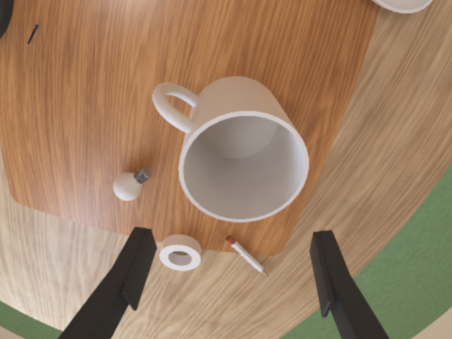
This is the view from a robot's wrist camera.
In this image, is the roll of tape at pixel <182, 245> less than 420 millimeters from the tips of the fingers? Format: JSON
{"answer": true}

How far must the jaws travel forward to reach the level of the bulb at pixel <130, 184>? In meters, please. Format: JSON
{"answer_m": 0.125}

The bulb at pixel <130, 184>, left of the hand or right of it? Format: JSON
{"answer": "left"}

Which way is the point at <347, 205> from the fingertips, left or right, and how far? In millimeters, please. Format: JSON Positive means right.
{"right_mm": 140}

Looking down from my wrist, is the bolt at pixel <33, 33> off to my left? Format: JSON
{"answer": true}

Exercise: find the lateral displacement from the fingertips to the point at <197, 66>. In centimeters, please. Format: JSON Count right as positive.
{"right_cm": -4.1}

